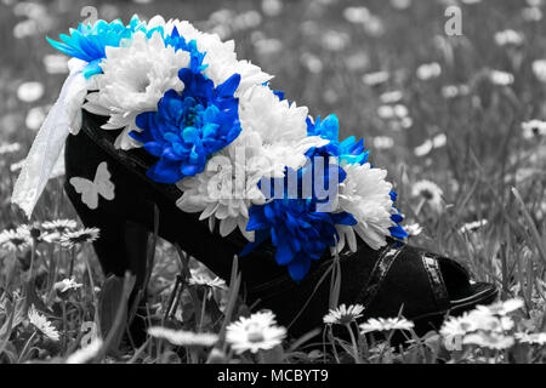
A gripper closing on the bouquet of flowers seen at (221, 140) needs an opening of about 8.1 cm.
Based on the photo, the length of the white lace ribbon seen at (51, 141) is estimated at 8.5 cm.
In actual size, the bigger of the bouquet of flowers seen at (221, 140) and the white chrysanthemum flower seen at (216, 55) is the bouquet of flowers.
